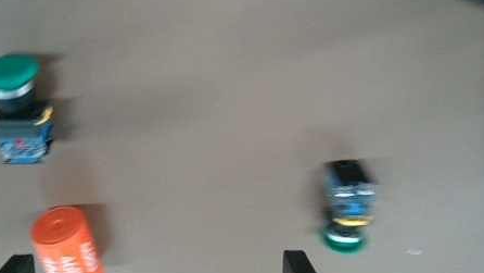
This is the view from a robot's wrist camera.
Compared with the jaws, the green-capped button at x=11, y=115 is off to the left.
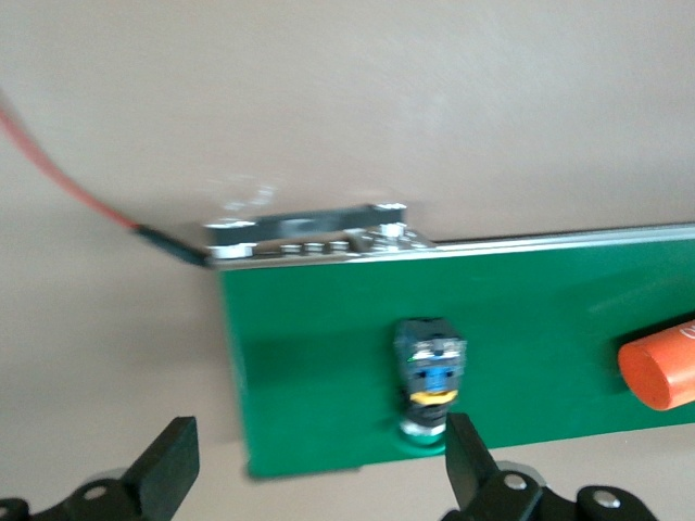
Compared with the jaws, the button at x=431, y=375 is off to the right.
